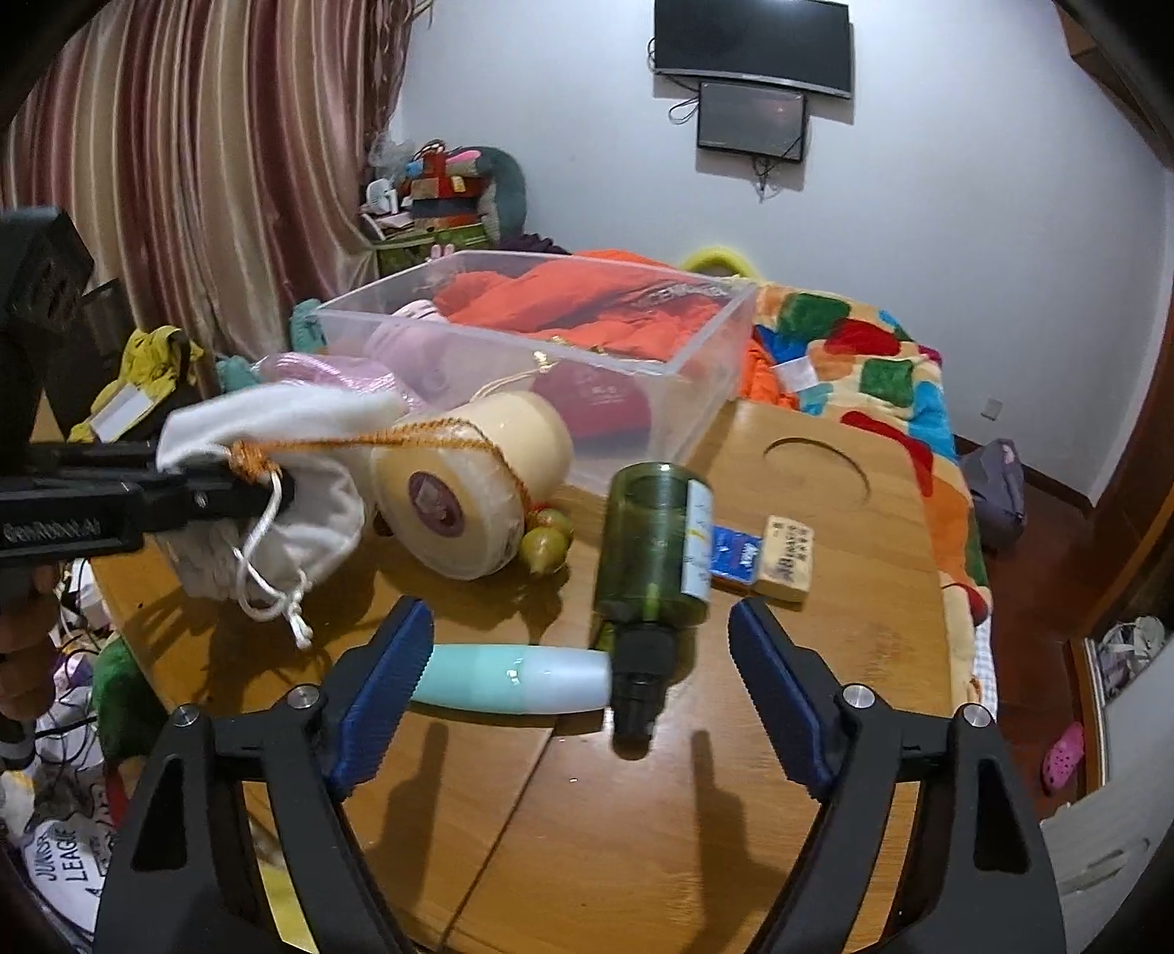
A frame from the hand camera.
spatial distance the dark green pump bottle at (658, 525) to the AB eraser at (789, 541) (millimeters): 76
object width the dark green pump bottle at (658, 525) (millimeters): 38
